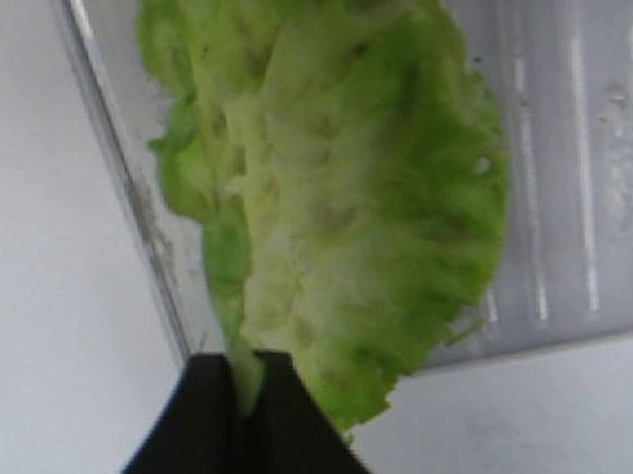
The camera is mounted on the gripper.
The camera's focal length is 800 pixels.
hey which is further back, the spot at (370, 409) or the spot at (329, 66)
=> The spot at (370, 409)
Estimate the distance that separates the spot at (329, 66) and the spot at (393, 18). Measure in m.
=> 0.015 m
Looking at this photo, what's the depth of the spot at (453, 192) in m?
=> 0.168 m
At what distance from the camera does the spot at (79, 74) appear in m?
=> 0.162 m
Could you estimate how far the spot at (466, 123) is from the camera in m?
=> 0.162 m
